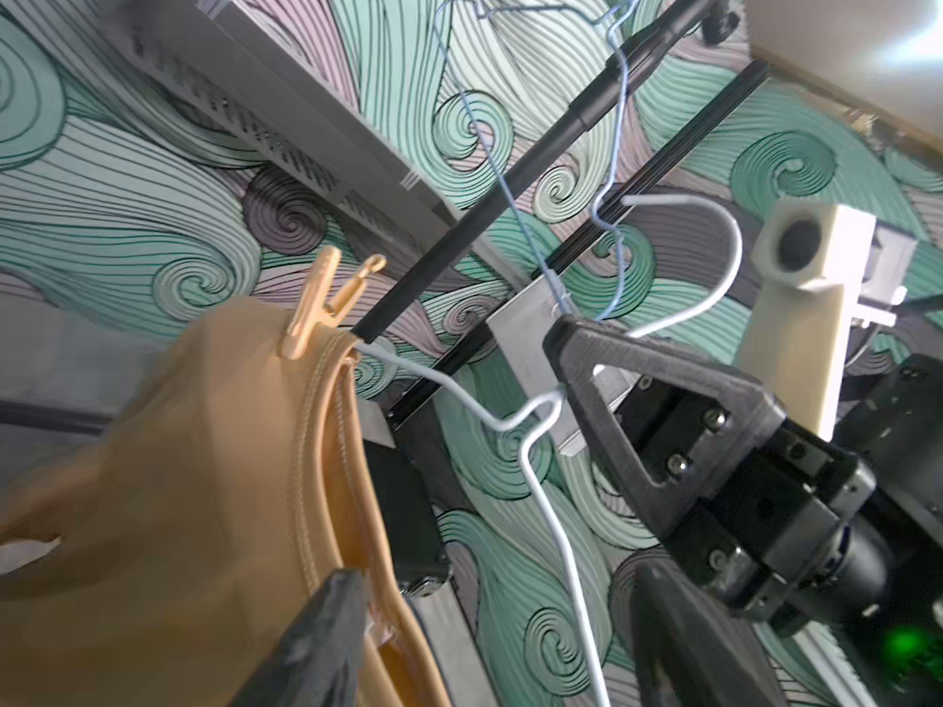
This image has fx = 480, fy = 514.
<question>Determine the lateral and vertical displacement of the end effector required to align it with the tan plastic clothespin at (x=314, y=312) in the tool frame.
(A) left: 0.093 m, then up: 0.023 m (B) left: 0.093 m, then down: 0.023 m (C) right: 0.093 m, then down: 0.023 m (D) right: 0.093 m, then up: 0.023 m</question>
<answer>B</answer>
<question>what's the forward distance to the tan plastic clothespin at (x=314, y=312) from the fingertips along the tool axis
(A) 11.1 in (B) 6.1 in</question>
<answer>B</answer>
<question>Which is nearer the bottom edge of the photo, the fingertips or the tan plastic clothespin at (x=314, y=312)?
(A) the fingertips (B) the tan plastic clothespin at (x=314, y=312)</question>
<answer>A</answer>
